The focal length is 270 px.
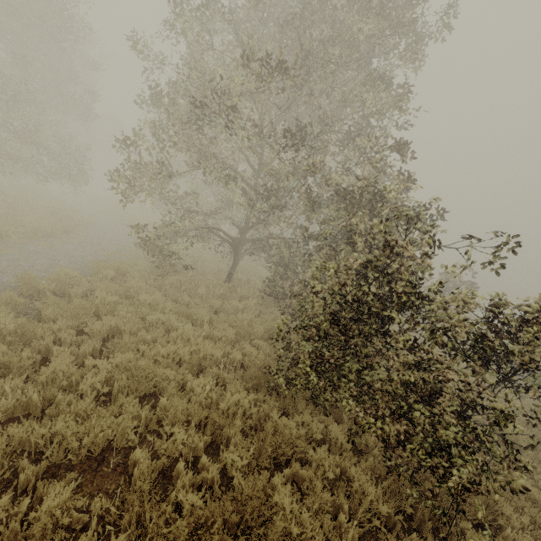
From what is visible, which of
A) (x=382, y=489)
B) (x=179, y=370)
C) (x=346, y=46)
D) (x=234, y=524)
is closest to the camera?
(x=234, y=524)

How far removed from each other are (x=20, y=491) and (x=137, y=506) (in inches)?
57.1

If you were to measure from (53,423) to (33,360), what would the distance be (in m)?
1.28

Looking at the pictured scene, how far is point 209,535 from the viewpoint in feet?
9.93

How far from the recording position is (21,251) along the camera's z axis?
31.7 feet

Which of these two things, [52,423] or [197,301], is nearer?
[52,423]

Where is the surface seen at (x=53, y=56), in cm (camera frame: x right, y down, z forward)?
(-1333, -1317, 1662)

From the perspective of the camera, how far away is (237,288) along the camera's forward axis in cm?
1161

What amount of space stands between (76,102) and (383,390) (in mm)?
23413

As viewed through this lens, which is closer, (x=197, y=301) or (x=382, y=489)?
(x=382, y=489)

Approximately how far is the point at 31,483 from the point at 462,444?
5.27 meters

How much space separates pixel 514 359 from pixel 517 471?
1579mm

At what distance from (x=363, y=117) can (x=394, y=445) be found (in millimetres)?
8648

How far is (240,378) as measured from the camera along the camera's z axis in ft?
19.4

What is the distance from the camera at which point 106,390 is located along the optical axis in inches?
172

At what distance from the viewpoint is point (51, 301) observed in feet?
21.0

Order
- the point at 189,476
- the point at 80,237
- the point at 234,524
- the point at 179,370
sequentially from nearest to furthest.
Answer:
the point at 234,524 < the point at 189,476 < the point at 179,370 < the point at 80,237

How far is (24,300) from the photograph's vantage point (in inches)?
239

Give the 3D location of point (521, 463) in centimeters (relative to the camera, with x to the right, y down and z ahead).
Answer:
(347, 267, 375)

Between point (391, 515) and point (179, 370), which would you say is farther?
point (179, 370)

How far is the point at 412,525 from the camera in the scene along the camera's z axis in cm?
409

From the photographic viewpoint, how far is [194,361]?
5.80 meters
